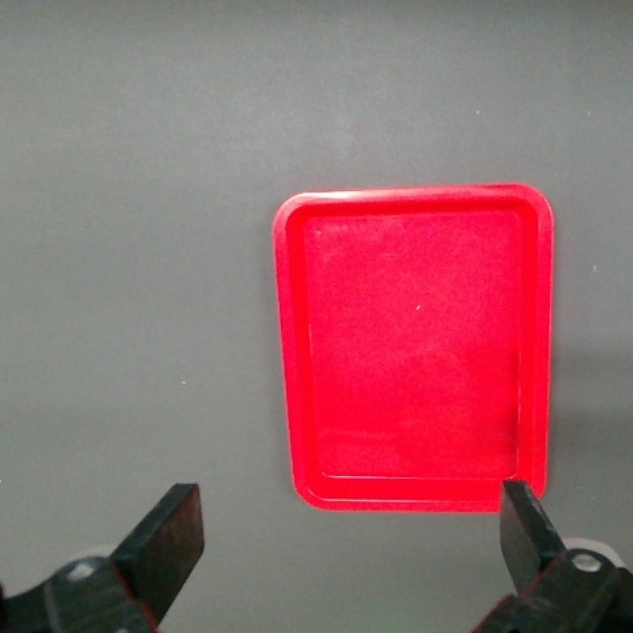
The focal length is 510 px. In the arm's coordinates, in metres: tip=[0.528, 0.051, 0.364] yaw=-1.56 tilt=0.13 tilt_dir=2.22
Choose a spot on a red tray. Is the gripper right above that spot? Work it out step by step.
Red tray: pixel (292, 369)
Spot straight below the gripper: (412, 323)
Error right in the picture ≈ -0.123 m
Error up in the picture ≈ -0.045 m
Picture right, in the arm's axes = (cos(yaw), sin(yaw)) = (cos(-1.56), sin(-1.56)) = (0.011, -1.000)
Picture up, in the arm's axes = (-sin(yaw), cos(yaw)) = (1.000, 0.011)
Move = error right × picture right + error up × picture up = -0.123 × (0.011, -1.000) + (-0.045) × (1.000, 0.011) = (-0.046, 0.123) m
Goal = tip + move = (0.528, 0.051) + (-0.046, 0.123) = (0.482, 0.174) m
Distance to move = √((-0.046)² + 0.123²) = 0.131 m
Lined up (within 0.02 m)? 0.131 ≥ 0.02, so no
